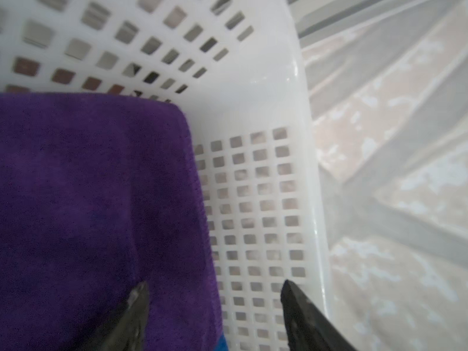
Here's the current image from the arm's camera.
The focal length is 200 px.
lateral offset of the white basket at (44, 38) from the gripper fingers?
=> left: 5.2 centimeters
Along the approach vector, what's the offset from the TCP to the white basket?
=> 1.3 centimeters
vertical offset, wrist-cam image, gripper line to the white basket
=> up: 9.5 centimeters
